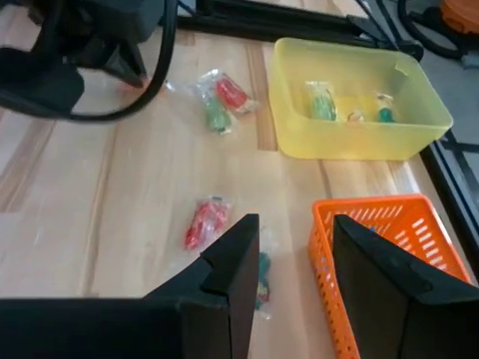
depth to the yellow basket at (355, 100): 17.2 inches
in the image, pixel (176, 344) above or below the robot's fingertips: Below
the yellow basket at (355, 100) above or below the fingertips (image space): Above
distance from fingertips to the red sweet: 7.2 inches
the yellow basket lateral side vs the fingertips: Right
